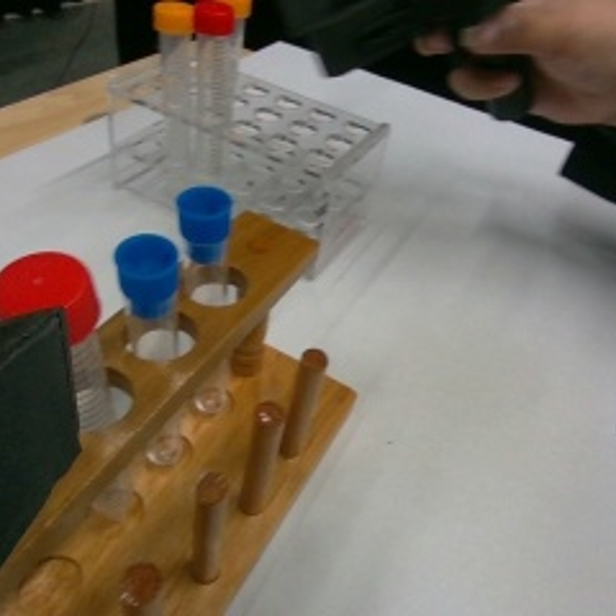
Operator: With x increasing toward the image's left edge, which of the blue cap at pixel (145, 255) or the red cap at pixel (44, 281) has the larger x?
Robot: the red cap
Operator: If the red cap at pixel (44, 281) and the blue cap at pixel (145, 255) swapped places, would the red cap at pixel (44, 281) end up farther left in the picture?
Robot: no
